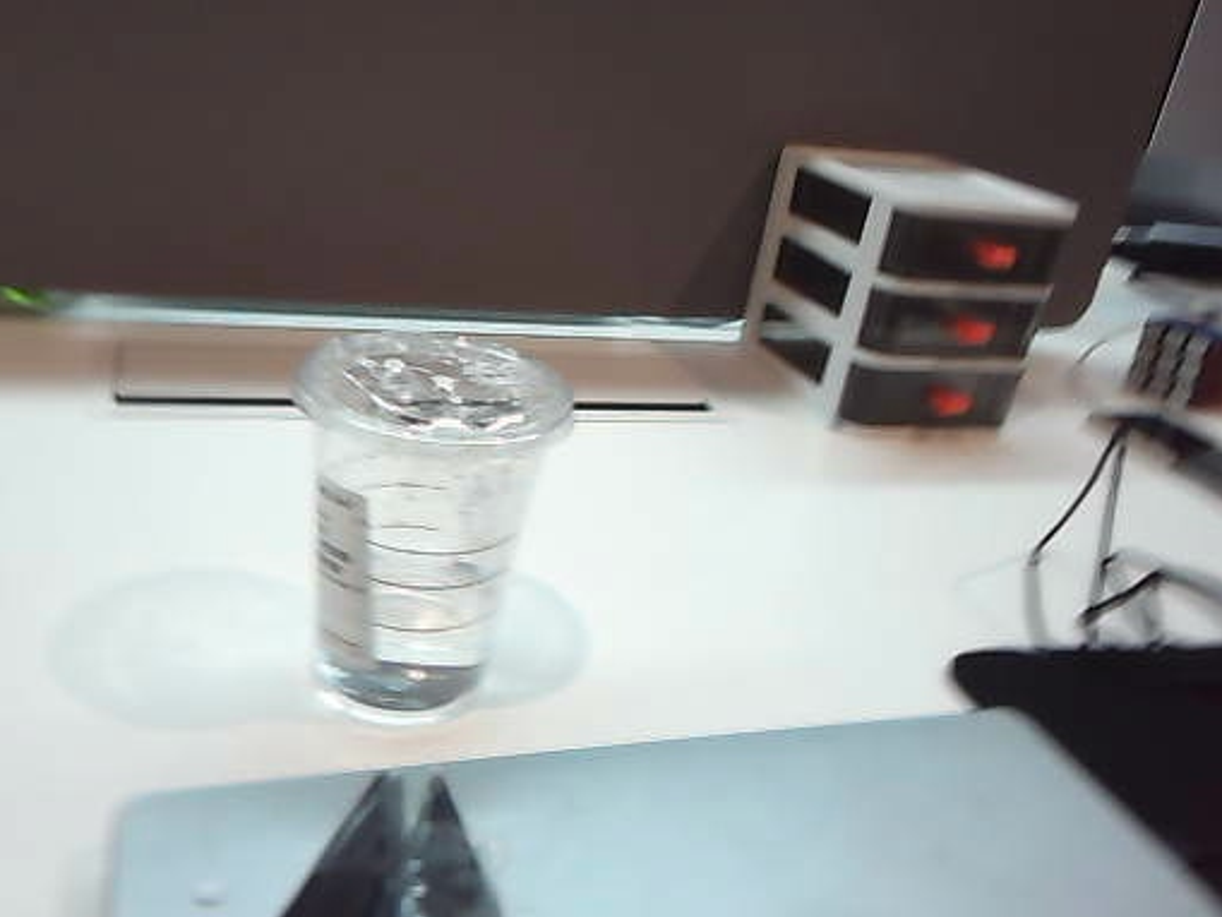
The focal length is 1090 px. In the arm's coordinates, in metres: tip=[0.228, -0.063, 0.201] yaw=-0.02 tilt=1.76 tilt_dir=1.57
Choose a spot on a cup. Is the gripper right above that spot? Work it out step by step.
Cup: pixel (435, 426)
Going straight down, the gripper lands: below the image
Offset right in the image ≈ -0.013 m
Offset up in the image ≈ 0.243 m
Image right, in the arm's axes = (cos(yaw), sin(yaw)) = (cos(-0.02), sin(-0.02)) = (1.000, -0.020)
Image up, in the arm's axes = (-sin(yaw), cos(yaw)) = (0.020, 1.000)
Move = offset right * image right + offset up * image up = -0.013 * (1.000, -0.020) + 0.243 * (0.020, 1.000) = (-0.008, 0.243) m
Goal = tip + move = (0.228, -0.063) + (-0.008, 0.243) = (0.220, 0.180) m
Length of the move = sqrt((-0.008)^2 + 0.243^2) = 0.243 m
Lined up (within 0.02 m)? 0.243 >= 0.02, so no
